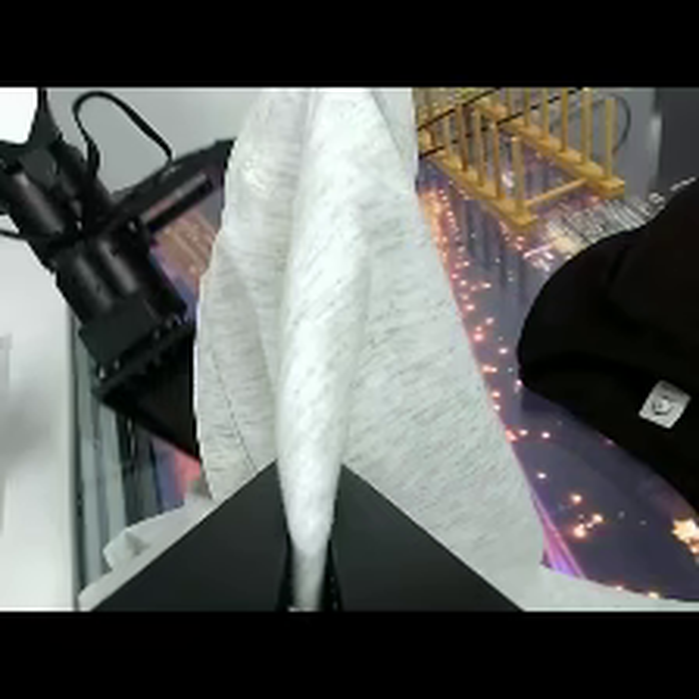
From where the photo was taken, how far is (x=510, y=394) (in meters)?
0.594

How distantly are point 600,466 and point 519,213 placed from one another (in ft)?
1.147

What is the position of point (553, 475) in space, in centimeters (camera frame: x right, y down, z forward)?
(18.5, 6.5, 52.7)

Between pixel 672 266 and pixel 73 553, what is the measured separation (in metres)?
0.541

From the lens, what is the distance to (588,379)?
57.6 centimetres

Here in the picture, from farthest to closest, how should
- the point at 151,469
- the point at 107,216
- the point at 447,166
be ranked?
the point at 447,166 → the point at 151,469 → the point at 107,216

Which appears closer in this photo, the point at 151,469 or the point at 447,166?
the point at 151,469

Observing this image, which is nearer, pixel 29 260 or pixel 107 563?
pixel 107 563

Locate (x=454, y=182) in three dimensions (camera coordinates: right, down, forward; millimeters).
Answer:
(181, -247, 859)

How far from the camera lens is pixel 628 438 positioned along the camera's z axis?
52.9 cm

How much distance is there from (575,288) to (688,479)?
0.199 meters

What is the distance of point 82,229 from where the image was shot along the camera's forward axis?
45.1 cm

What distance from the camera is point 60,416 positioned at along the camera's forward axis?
720mm

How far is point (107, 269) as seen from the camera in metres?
0.450

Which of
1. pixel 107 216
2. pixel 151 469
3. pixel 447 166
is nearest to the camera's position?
pixel 107 216

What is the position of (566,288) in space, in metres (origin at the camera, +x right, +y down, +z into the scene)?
(0.230, -0.087, 0.627)

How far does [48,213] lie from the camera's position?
0.443 metres

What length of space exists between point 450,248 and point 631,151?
0.251 metres

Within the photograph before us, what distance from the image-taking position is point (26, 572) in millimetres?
585

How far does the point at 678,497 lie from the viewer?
0.492 meters

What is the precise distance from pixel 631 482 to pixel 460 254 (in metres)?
0.327

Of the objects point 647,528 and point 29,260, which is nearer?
point 647,528

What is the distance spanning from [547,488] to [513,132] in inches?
22.02
